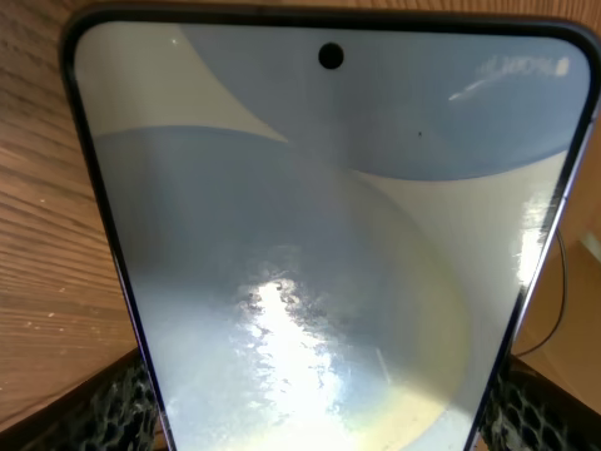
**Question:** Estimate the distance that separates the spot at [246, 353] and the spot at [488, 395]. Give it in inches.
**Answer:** 2.1in

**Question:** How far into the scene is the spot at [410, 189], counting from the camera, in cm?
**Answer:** 6.4cm

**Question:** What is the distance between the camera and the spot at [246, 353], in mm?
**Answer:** 87mm

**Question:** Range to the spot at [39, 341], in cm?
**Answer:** 23.3cm

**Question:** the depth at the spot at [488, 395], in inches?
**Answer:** 3.3in

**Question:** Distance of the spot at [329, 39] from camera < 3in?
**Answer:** Yes

